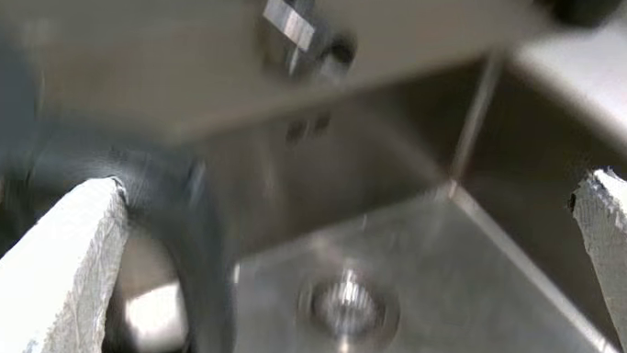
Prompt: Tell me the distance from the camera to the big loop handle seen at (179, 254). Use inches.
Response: In camera coordinates, the big loop handle seen at (179, 254) has a depth of 7.2 in.

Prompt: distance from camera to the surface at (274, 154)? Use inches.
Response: In this image, the depth of the surface at (274, 154) is roughly 24.4 in.

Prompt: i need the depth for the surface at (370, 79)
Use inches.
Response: The camera's distance to the surface at (370, 79) comes out to 24.2 in.

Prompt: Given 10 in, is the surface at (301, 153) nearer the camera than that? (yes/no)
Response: No

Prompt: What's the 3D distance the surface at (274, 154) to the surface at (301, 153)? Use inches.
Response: distance from the surface at (274, 154) to the surface at (301, 153) is roughly 1.4 in

